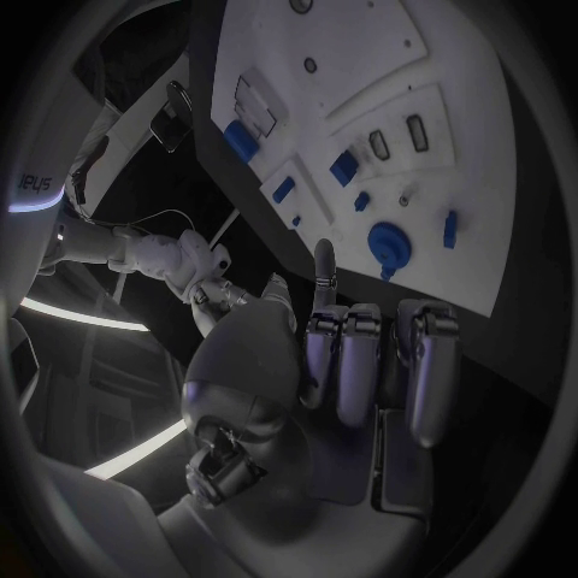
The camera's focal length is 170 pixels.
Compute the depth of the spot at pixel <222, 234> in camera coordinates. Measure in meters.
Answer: Around 1.384 m.
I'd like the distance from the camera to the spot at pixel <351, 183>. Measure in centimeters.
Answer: Around 18.1 cm.
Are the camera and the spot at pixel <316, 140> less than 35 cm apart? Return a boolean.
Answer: True
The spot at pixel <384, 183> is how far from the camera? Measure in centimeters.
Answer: Around 14.5 cm.
